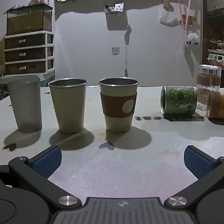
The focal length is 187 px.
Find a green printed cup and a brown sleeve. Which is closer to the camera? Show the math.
Green printed cup: pixel (178, 101), depth ≈ 43.9 cm
Brown sleeve: pixel (119, 104), depth ≈ 35.4 cm
Comparison: 35.4 < 43.9
Answer: brown sleeve
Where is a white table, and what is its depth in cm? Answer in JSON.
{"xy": [123, 170], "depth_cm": 26.5}
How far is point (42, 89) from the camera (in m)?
0.725
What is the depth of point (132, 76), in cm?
137.1
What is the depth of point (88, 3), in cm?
118.3
